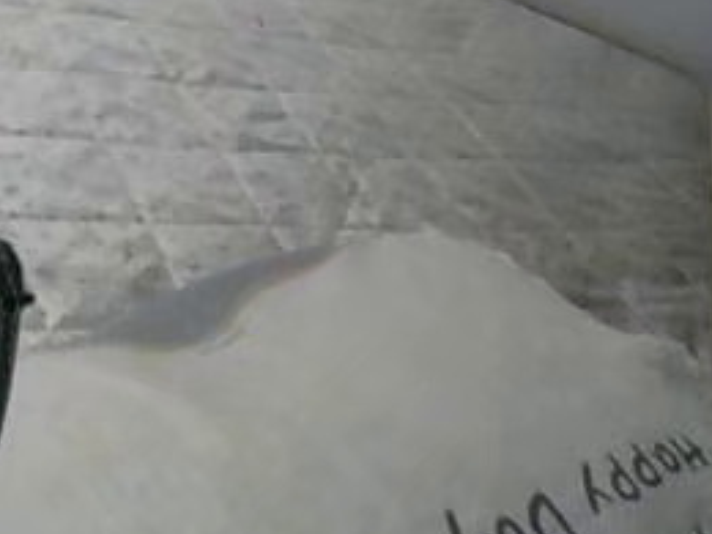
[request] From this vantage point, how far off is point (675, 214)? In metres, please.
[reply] about 1.040 m
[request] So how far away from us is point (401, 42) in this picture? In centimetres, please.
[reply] about 112.9 cm
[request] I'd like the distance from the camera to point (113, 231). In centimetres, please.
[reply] about 73.3 cm
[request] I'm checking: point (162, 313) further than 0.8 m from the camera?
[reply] no
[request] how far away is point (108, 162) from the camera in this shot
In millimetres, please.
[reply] about 788 mm
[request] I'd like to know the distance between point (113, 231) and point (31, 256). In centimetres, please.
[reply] about 6.6 cm
